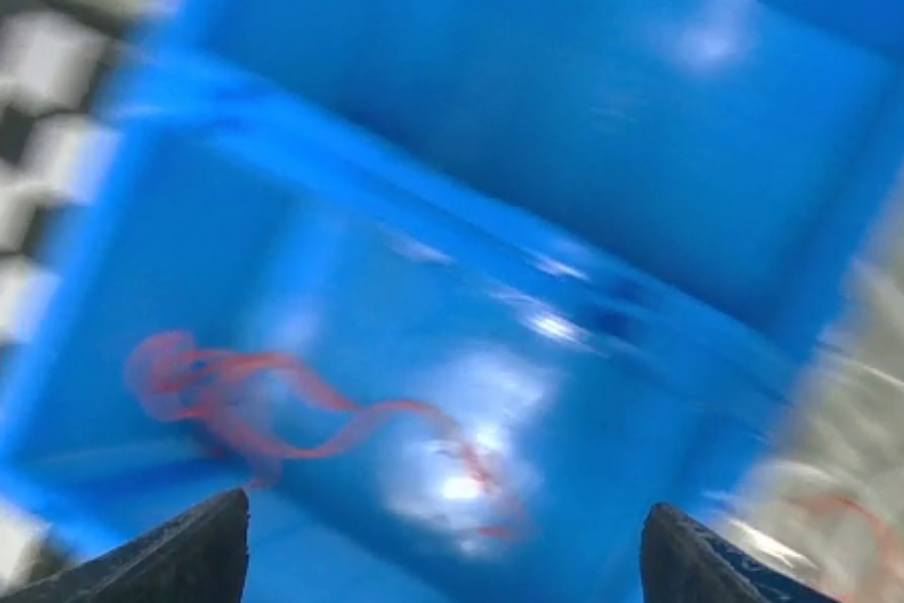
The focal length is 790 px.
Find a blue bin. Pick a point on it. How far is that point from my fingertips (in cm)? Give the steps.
Where the fingertips would meet: pixel (443, 516), depth: about 14.9 cm
Blue bin: pixel (700, 134), depth: about 32.0 cm
Forward = object depth - fingertip depth = 32.0 - 14.9 = 17.1 cm
Right of the fingertips: about 9.8 cm
Down from the fingertips: about -13.4 cm
Total distance = sqrt(forward^2 + right^2 + down^2) = sqrt(17.1^2 + 9.8^2 + (-13.4)^2) = 23.8 cm
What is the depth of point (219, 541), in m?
0.133
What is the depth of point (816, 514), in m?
0.321
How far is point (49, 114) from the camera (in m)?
0.357
